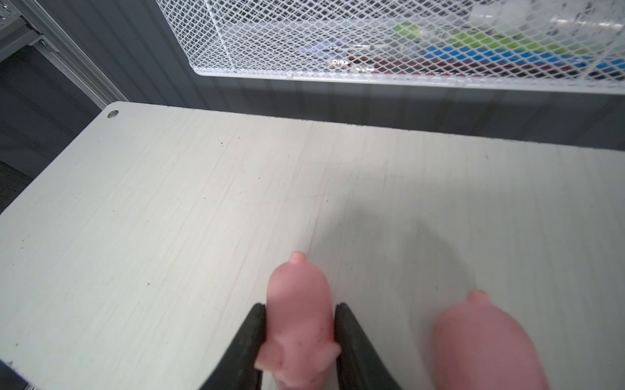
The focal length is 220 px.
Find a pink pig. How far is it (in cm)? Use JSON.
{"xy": [300, 350], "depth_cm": 7.8}
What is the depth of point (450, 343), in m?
0.082
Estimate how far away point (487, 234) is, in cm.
11.2
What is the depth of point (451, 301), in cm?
10.1
